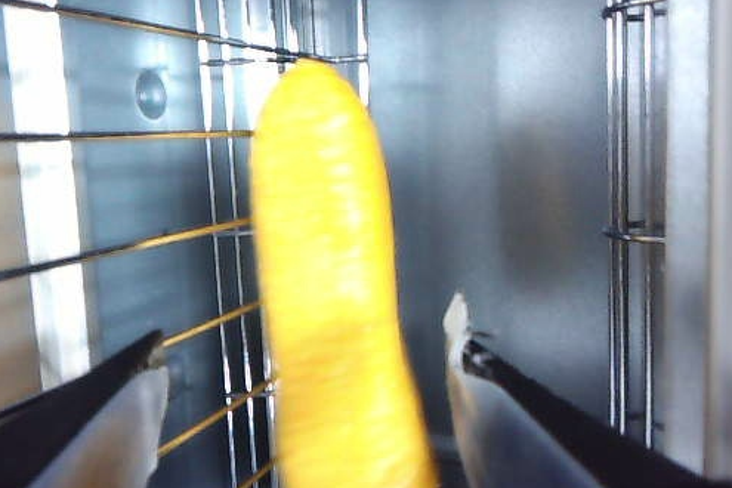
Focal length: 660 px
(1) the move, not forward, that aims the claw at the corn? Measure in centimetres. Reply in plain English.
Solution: That's 0.5 centimeters to the right and 0.5 centimeters up.
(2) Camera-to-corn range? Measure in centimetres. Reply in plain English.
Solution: The depth is 12.8 centimeters.
